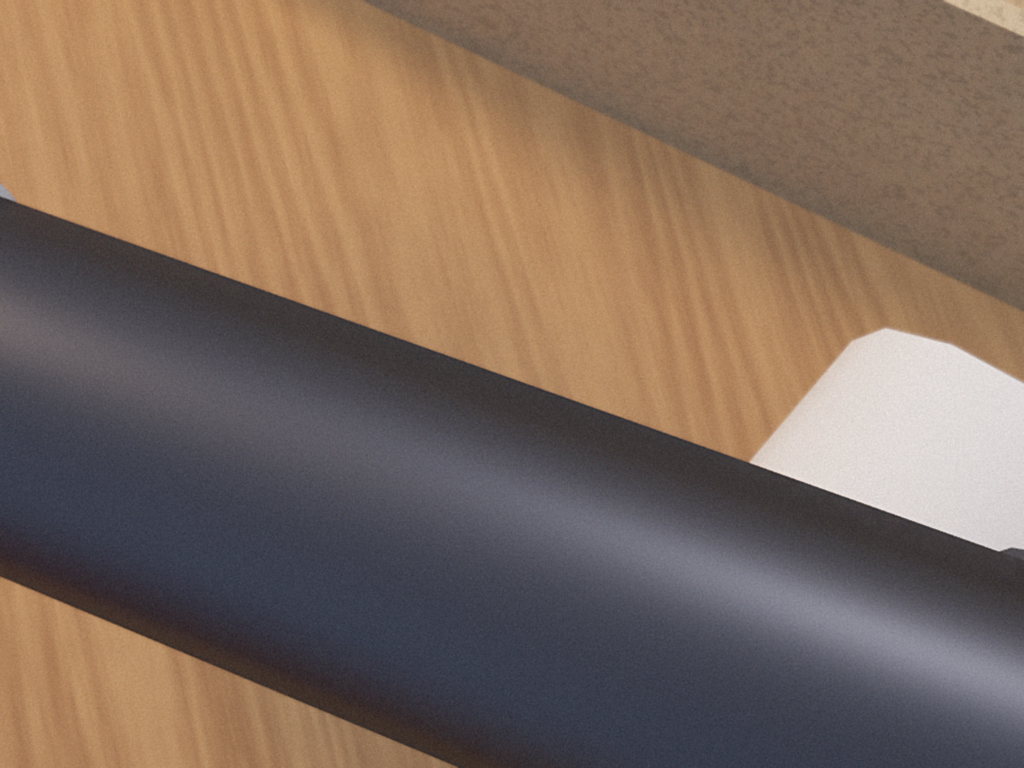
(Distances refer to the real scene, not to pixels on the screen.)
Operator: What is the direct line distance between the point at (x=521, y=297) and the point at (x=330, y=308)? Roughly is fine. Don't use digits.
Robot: Seven centimetres
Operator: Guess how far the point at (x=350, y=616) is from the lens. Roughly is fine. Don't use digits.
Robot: Thirty-three centimetres
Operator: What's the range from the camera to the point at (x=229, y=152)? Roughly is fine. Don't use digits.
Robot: Sixty-five centimetres
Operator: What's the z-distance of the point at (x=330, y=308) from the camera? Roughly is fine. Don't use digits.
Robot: Sixty-three centimetres
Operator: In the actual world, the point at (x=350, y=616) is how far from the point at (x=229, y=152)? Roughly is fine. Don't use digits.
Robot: Thirty-five centimetres
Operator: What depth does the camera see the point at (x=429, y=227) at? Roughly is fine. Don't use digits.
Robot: Sixty-four centimetres
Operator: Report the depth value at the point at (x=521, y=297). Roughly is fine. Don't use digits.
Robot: Sixty-three centimetres
